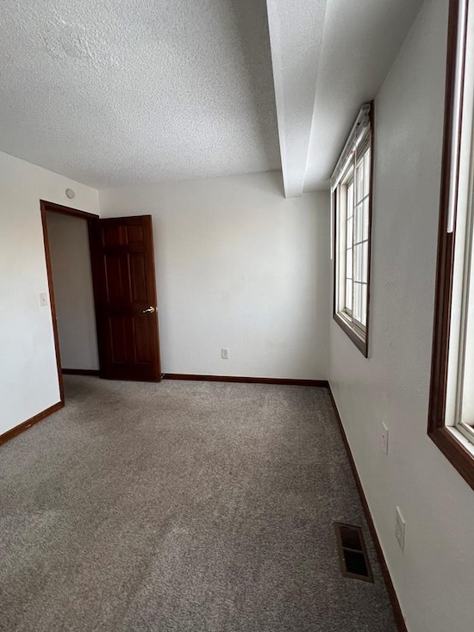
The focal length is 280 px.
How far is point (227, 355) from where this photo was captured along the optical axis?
3562 mm

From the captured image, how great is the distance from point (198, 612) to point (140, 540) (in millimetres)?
471

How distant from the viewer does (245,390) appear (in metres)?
3.36

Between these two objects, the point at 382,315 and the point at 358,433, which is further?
the point at 358,433

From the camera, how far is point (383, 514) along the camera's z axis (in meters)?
1.38

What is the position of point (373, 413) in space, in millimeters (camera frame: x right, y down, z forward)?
(702, 501, 1522)

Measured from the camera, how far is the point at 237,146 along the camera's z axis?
2.45 metres

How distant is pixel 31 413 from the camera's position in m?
2.67

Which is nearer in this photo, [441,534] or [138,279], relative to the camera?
[441,534]

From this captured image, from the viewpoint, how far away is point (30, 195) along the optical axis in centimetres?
259

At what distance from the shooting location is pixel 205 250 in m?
3.40

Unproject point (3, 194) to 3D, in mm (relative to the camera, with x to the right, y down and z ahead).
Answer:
(-2038, -1069, 2341)

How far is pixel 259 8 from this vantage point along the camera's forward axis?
1120mm

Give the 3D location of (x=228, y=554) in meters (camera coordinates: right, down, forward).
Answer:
(-0.05, 1.16, 1.44)

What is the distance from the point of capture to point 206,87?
1599 millimetres

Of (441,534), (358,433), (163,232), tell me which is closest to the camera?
(441,534)

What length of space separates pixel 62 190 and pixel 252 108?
7.50 feet

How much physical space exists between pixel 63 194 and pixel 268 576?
142 inches

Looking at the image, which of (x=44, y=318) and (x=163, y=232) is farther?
(x=163, y=232)

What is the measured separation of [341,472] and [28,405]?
277cm

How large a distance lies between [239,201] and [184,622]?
3.30 meters

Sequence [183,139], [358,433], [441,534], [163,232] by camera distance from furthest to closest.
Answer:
[163,232] → [183,139] → [358,433] → [441,534]

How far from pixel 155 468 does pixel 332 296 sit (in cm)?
224
